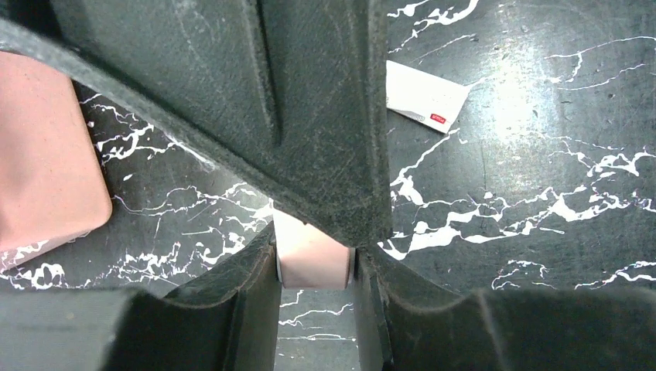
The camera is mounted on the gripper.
closest to cam between the stapler at pixel x=313, y=256 and the small whitish packet at pixel x=426, y=96? stapler
closest to cam between the large salmon plastic box at pixel x=39, y=154 and point x=177, y=299? point x=177, y=299
closest to cam between point x=193, y=217 and point x=589, y=47? point x=589, y=47
closest to cam between point x=531, y=126 and point x=268, y=114? point x=268, y=114
